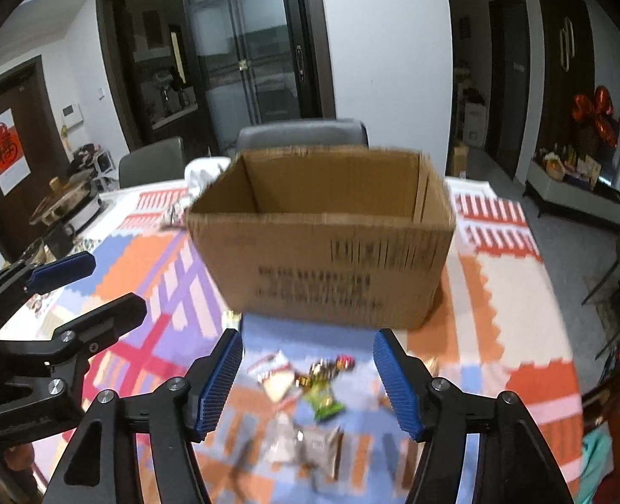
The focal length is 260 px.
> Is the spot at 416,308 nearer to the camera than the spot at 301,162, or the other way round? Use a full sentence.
Between the spot at 301,162 and the spot at 416,308, the one closer to the camera is the spot at 416,308.
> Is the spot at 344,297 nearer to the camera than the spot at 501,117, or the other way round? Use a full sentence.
Between the spot at 501,117 and the spot at 344,297, the one closer to the camera is the spot at 344,297.
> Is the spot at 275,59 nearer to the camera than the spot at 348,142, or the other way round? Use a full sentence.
Between the spot at 348,142 and the spot at 275,59, the one closer to the camera is the spot at 348,142.
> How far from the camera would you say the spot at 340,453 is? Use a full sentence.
Along the camera's viewing axis, the spot at 340,453 is 0.179 meters out.
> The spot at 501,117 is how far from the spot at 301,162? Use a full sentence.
As the crow flies, the spot at 301,162 to the spot at 501,117 is 3.269 meters.
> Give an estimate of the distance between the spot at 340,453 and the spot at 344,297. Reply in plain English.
Straight-line distance, the spot at 340,453 to the spot at 344,297: 0.150 meters.
